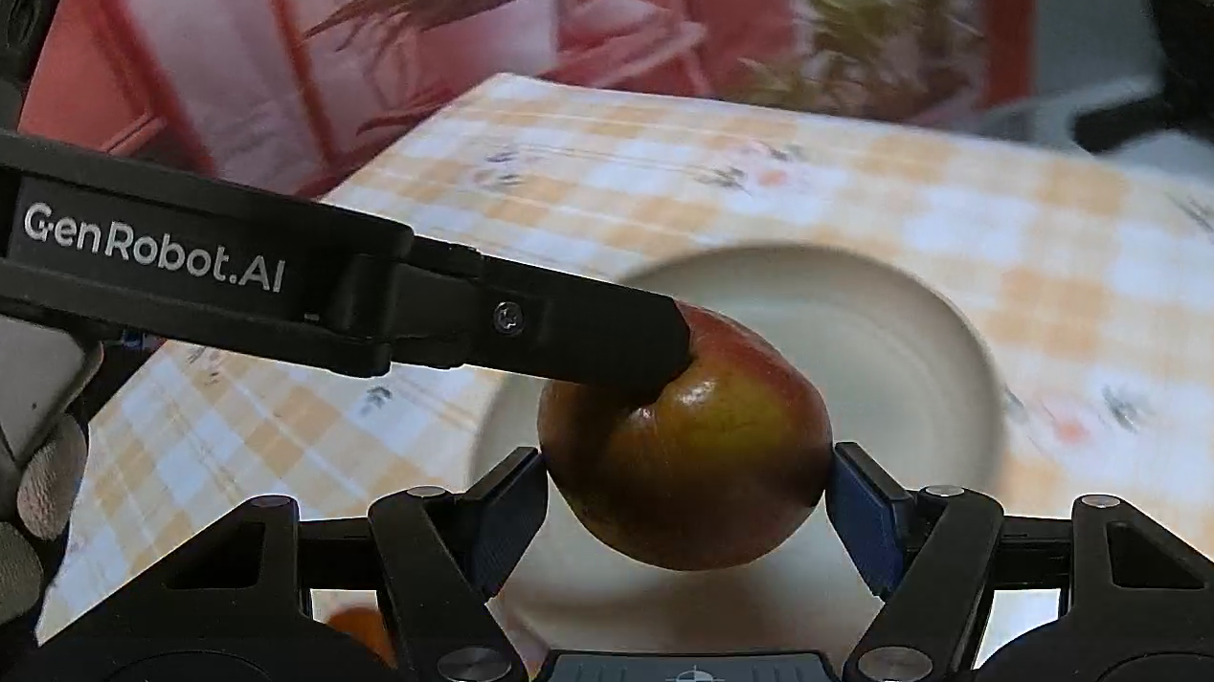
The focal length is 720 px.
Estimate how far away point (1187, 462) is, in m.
0.21
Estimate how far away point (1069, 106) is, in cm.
124.6
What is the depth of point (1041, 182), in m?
0.35
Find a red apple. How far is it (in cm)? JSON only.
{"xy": [700, 477], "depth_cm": 12.5}
